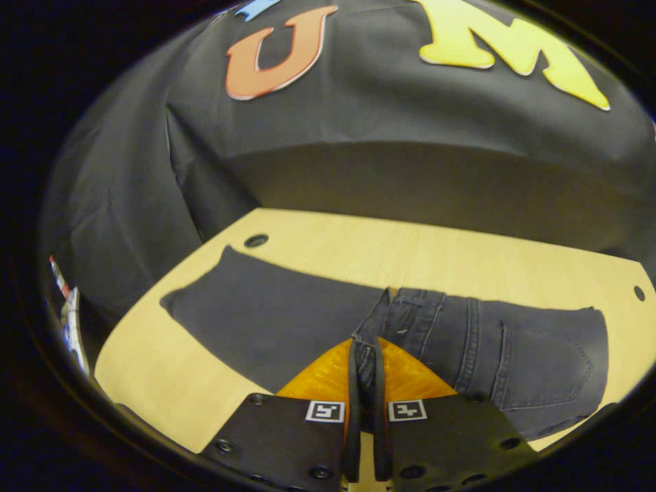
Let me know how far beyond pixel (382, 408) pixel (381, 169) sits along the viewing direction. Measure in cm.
35.6
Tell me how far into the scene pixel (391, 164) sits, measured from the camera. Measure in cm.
39.8
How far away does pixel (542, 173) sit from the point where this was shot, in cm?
23.6
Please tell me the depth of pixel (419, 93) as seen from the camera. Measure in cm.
28.6
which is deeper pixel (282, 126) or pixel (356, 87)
pixel (282, 126)
